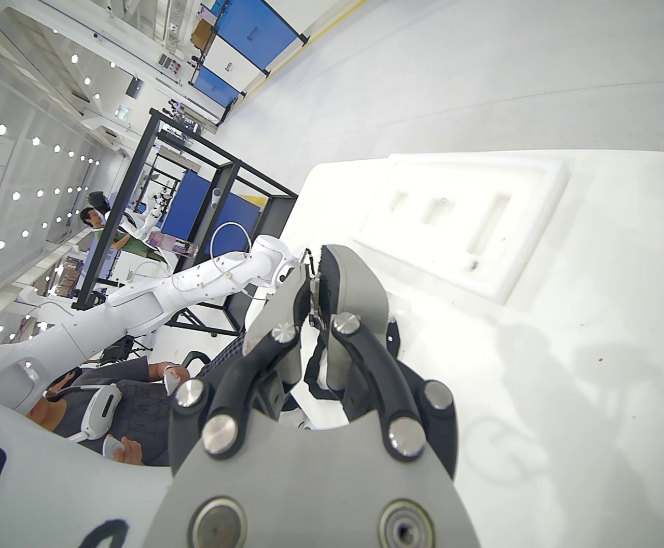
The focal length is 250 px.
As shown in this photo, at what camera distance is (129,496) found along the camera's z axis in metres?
0.310

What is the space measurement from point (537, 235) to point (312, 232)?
52.1 cm

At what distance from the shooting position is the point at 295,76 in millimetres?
3044

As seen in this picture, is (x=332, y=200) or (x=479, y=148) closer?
(x=332, y=200)

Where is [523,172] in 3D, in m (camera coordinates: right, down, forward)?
(0.289, -0.132, 0.333)

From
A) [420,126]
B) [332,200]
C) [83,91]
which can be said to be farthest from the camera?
[83,91]

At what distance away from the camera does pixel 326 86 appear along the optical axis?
2.336 meters

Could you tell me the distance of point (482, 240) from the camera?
1.151 feet

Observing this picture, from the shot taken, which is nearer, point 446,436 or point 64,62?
point 446,436

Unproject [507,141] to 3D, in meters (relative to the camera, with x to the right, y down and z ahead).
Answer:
(0.767, -0.505, 0.958)

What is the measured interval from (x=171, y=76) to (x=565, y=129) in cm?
568.4

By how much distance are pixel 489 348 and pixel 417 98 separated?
1569 mm

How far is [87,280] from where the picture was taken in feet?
2.792

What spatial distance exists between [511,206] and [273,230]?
1194mm

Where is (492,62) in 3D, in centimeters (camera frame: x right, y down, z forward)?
(83.9, -98.7, 110.8)

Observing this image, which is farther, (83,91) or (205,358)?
(83,91)

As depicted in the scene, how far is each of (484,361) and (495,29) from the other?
1.709 meters

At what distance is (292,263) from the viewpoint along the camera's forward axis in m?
0.496

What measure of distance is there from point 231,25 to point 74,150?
170.93 inches

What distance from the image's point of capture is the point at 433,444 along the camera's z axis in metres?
0.060

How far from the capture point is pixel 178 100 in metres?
4.425

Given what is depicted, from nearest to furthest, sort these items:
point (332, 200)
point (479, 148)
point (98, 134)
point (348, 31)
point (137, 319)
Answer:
1. point (137, 319)
2. point (332, 200)
3. point (479, 148)
4. point (348, 31)
5. point (98, 134)

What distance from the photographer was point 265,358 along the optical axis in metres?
0.080
